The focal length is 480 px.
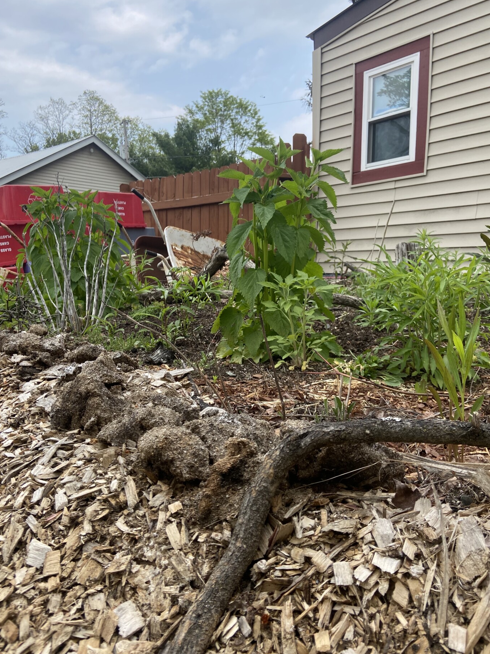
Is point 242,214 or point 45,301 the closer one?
point 45,301

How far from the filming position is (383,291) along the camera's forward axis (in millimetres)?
2967

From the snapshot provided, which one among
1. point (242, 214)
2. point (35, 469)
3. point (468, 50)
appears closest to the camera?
point (35, 469)

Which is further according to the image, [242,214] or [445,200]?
[242,214]

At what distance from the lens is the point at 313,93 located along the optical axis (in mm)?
7262

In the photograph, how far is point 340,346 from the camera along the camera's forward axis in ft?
8.93

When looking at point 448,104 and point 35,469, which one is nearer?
point 35,469

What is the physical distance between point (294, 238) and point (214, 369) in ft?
2.77

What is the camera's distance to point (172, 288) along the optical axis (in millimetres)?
3830

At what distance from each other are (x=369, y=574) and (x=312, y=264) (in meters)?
1.91

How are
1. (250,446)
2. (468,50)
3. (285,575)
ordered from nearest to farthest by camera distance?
(285,575), (250,446), (468,50)

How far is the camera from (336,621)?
43.3 inches

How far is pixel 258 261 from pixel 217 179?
668 centimetres

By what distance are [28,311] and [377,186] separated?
15.1ft

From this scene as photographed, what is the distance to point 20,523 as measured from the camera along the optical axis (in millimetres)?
1509

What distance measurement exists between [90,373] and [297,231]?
1330 millimetres

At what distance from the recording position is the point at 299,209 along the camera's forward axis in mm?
2658

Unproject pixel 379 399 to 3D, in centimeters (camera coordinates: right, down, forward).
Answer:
(62, 34, 220)

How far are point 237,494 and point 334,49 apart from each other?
279 inches

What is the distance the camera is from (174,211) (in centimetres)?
1007

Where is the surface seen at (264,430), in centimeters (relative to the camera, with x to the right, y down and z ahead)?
(7, 36, 168)

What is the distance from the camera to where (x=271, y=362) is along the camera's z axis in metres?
2.02

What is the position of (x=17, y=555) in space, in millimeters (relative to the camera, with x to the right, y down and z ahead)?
(-652, 655, 1398)
